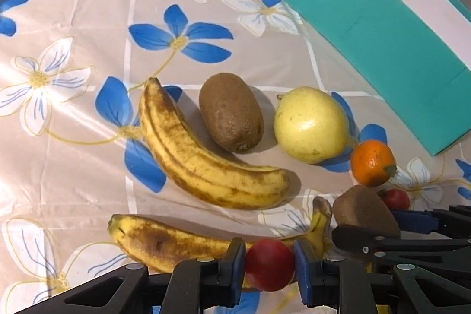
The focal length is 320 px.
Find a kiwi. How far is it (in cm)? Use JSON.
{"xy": [230, 112], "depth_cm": 24.2}
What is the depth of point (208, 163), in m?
0.217
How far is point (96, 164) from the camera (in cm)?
22.2
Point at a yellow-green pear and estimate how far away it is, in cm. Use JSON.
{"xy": [310, 124], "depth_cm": 24.6}
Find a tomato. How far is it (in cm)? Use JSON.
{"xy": [269, 264], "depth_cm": 13.1}
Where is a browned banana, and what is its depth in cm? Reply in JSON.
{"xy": [163, 243], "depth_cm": 19.0}
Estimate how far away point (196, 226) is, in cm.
22.6
